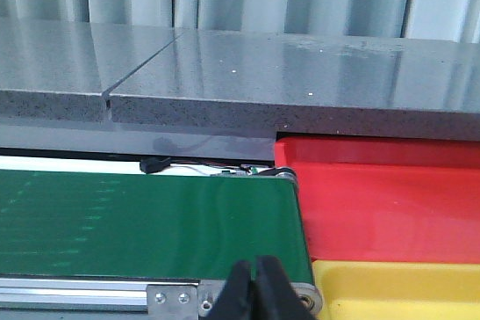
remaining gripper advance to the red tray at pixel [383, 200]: 372 mm
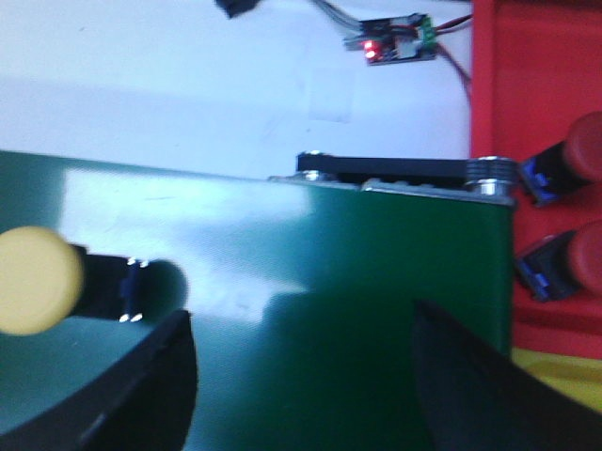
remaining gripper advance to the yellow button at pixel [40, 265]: 46 mm
